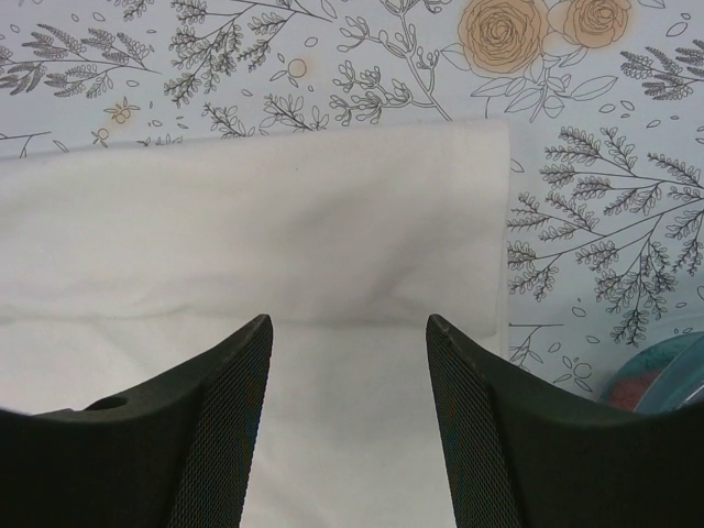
**Question:** Right or left: which way to slide the gripper toward the white cloth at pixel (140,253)?
**Answer:** left

**Question:** how far in front of the tool tip is the white cloth, along the approach
**Answer:** 7.1 cm

